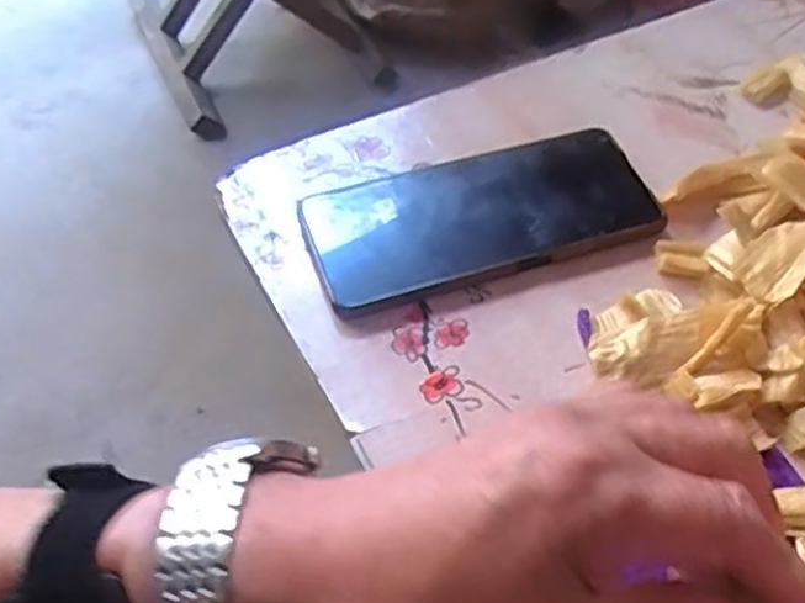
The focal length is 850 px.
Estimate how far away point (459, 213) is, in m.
0.404
